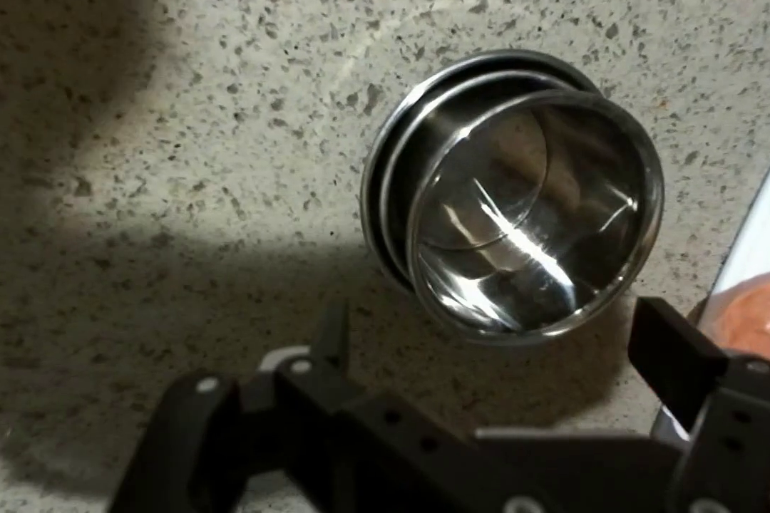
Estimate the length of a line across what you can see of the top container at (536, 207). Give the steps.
Physical span ≈ 12.3 cm
Edges: (402, 105), (622, 293)
Span in pixels = √((622 - 402)² + (293 - 105)²) = 289 px
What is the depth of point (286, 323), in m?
0.288
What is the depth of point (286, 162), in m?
0.250
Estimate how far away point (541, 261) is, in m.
0.257
